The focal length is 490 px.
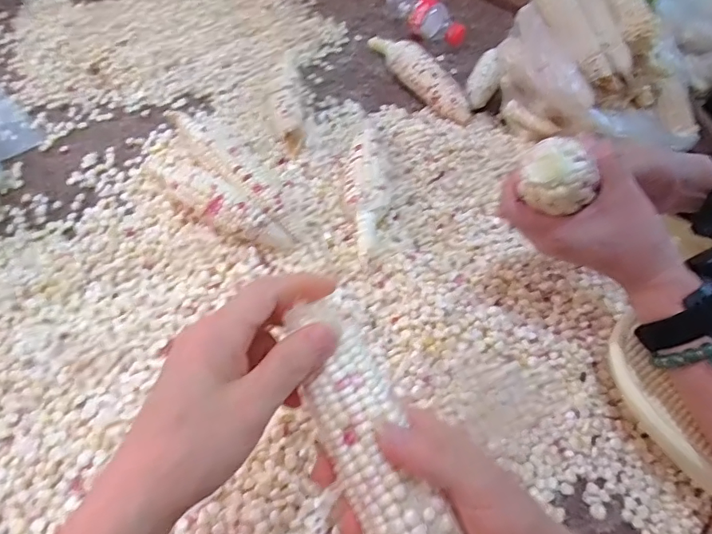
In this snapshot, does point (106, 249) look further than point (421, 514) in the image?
Yes

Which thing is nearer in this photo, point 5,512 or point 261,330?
point 261,330

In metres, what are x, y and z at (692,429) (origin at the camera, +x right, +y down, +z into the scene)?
(0.256, 0.124, 0.375)

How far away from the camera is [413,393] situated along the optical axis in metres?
0.408

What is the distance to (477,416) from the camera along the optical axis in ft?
1.353

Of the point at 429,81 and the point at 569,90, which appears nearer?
the point at 569,90

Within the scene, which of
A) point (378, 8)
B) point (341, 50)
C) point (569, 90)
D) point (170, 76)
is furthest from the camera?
point (378, 8)

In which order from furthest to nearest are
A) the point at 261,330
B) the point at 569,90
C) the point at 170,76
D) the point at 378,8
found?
the point at 378,8
the point at 170,76
the point at 569,90
the point at 261,330

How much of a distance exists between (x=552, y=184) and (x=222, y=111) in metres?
0.471

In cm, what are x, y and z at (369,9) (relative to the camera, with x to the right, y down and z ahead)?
(2.5, -46.9, 88.3)

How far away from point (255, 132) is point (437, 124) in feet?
0.816

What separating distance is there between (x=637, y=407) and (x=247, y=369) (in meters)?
0.330

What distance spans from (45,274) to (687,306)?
553 millimetres

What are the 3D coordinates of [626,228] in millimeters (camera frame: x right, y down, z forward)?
(195, -28, 353)

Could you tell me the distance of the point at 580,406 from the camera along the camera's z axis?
431mm

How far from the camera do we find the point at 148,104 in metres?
0.656

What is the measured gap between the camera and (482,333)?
446mm

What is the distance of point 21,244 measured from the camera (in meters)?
0.514

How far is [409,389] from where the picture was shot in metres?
0.409

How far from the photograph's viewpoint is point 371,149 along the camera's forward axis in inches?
21.82

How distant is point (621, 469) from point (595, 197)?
0.765 feet

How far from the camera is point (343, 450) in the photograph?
9.08 inches

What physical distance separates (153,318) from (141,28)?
0.537m
